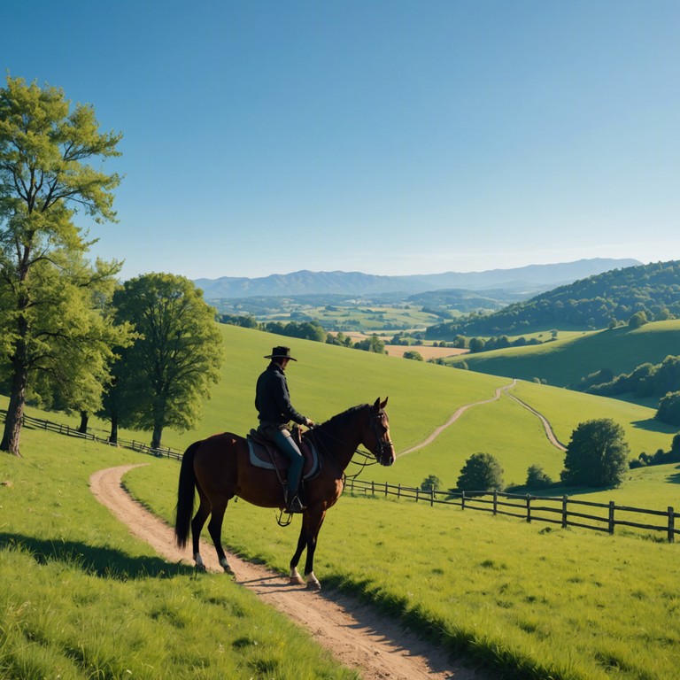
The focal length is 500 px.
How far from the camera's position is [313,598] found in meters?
9.55

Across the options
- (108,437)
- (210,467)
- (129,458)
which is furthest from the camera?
(108,437)

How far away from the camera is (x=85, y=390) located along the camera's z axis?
23500 mm

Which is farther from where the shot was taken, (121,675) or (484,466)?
(484,466)

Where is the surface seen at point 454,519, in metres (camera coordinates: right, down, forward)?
(4.95, 7.74, 21.41)

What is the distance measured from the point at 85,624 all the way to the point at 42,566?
2.55 metres

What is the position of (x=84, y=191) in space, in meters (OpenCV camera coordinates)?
(-10.99, -6.38, 21.33)

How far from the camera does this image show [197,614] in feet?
21.3

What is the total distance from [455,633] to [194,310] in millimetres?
33606

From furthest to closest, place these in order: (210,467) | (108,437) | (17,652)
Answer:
(108,437) > (210,467) > (17,652)

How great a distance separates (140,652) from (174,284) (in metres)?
34.8

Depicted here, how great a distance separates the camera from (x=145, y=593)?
7.09 meters

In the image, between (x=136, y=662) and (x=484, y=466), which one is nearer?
(x=136, y=662)

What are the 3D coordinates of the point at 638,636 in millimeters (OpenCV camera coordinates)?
(4455, 4415, 7391)

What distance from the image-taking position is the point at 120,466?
91.9 feet

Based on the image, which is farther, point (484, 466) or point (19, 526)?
point (484, 466)

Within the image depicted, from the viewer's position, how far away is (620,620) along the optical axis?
8055 mm

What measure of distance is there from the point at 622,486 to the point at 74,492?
50699 mm

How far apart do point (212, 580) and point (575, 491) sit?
50360 mm

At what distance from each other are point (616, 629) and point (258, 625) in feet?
17.7

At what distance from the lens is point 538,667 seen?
20.2ft

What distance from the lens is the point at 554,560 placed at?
12445 mm

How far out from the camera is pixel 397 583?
31.9ft
